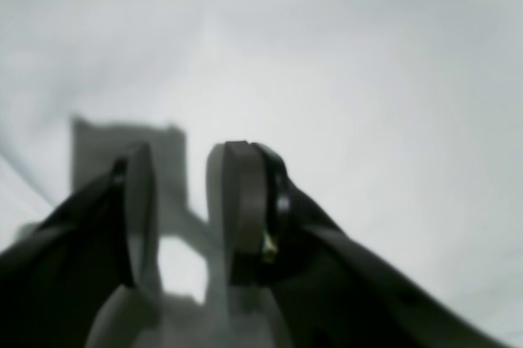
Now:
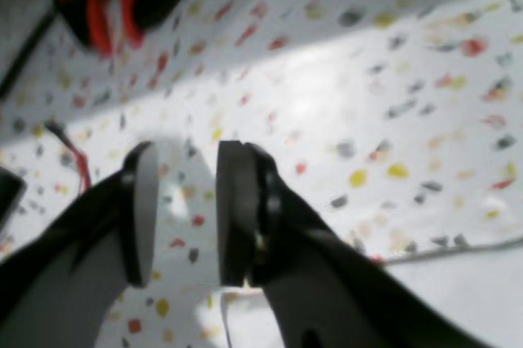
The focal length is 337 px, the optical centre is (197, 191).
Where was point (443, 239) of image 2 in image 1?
out of view
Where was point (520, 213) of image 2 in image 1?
out of view
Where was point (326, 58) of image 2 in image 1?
out of view
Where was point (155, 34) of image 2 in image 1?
out of view
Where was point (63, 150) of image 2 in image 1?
out of view
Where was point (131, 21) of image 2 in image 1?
out of view
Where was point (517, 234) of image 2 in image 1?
out of view
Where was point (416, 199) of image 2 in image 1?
out of view
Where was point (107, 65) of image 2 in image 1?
out of view
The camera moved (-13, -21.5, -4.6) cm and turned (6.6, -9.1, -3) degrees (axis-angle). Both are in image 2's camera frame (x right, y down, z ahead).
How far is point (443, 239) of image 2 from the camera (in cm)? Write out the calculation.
Same point in image 1: out of view, so can't triangulate
Depth by eye ≈ 20.8 cm
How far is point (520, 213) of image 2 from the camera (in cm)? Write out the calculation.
Same point in image 1: out of view, so can't triangulate
Depth by eye ≈ 19.9 cm
